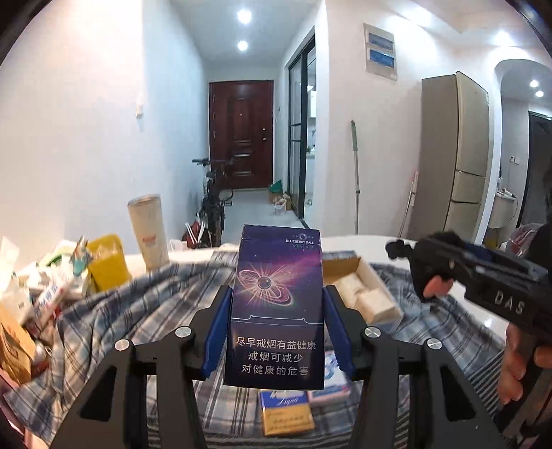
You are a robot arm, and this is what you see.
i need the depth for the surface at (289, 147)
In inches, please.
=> 121.9 inches.
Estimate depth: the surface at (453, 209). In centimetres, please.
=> 129.2 centimetres.
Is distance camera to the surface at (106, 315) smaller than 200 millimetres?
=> No.
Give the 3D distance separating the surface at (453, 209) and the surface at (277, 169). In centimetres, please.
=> 302.6 centimetres.
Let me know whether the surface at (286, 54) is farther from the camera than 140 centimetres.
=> Yes.
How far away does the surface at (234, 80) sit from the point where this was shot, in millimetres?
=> 3414 millimetres.
